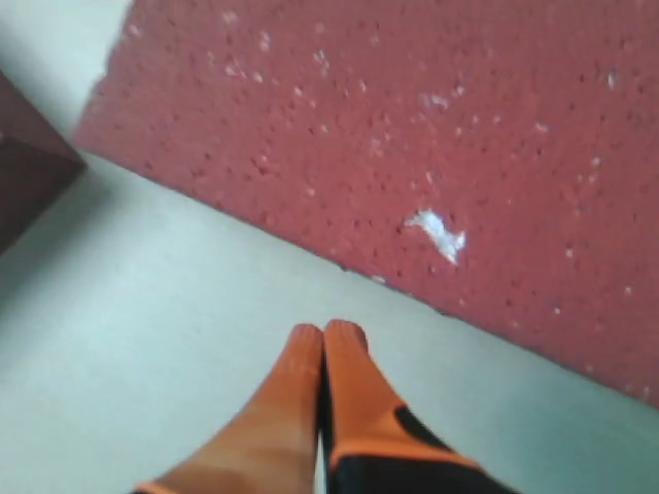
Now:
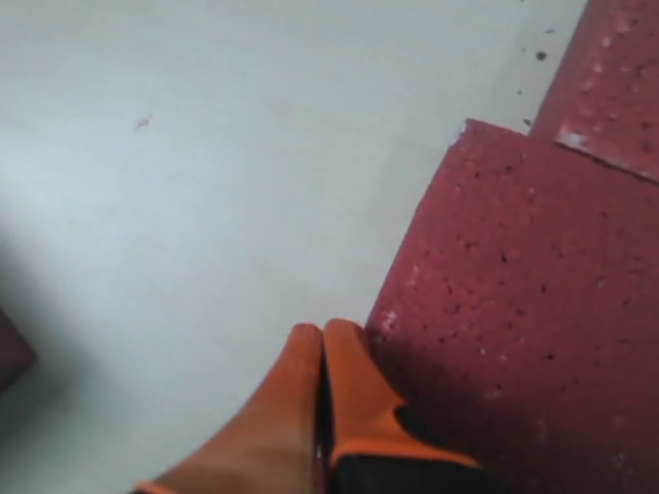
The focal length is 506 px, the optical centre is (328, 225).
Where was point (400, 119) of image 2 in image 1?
out of view
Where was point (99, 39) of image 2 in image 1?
out of view
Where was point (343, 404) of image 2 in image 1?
on the gripper
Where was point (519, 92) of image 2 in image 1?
out of view
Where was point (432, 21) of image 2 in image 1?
out of view
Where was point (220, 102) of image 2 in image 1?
out of view
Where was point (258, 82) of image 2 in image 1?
out of view
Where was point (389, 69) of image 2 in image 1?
out of view
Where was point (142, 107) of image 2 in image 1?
out of view
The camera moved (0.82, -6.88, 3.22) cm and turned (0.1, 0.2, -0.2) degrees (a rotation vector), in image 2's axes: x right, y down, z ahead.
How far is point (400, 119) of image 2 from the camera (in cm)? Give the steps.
Match in image 1: out of view, so can't triangulate
Depth by eye ~ 17.0 cm
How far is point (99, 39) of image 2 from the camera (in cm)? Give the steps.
Match in image 1: out of view, so can't triangulate
Depth by eye ~ 18.4 cm
